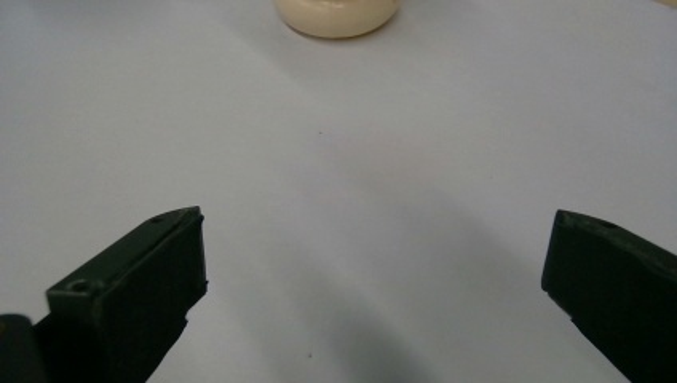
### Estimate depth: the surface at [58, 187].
20.3 cm

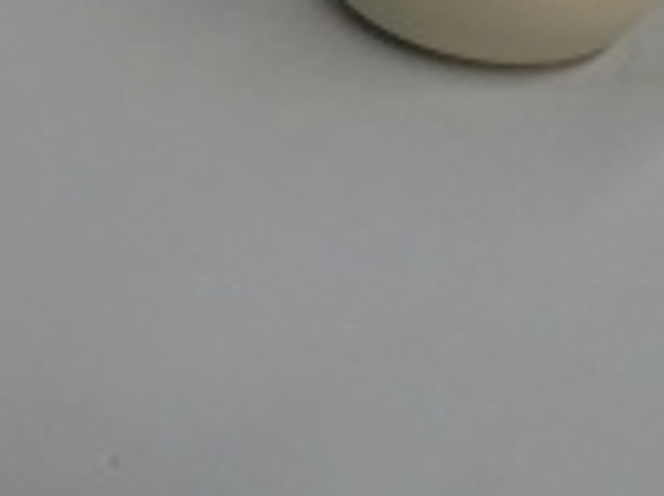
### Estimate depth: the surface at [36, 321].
22.2 cm

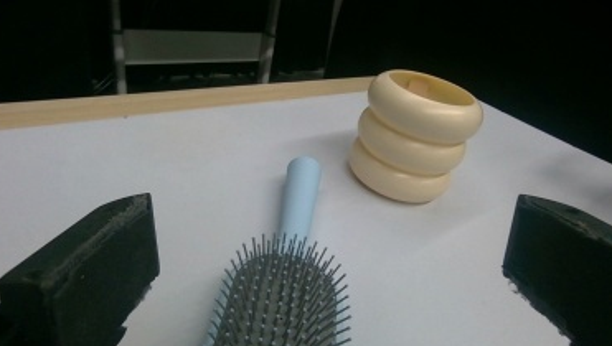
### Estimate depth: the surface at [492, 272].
29.0 cm

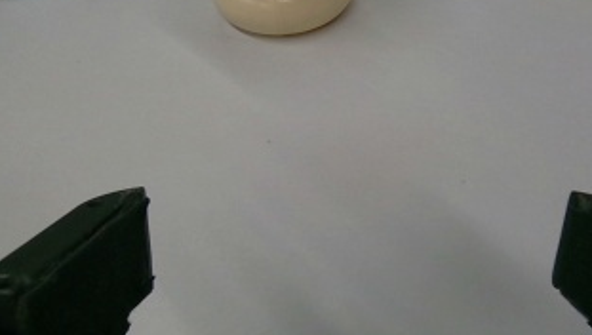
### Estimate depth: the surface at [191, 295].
18.0 cm

